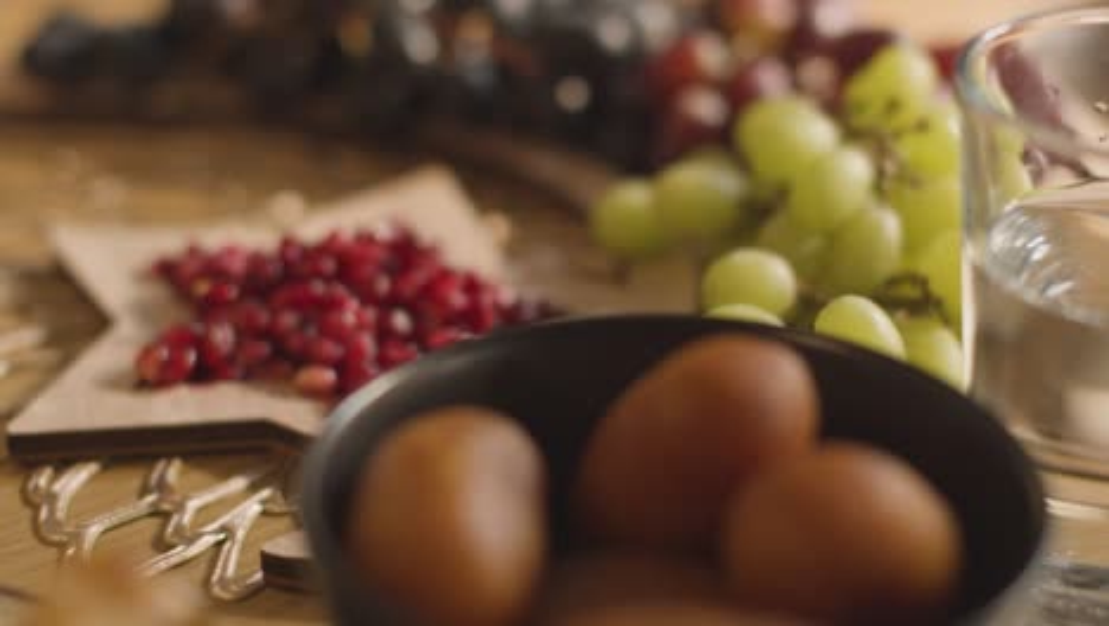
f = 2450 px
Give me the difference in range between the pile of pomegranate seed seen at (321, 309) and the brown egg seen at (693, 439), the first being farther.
8.3 inches

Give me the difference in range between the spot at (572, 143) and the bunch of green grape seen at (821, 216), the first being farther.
6.2 inches

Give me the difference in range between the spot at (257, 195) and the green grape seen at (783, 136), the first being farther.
4.5 inches

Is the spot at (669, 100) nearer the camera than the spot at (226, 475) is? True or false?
false

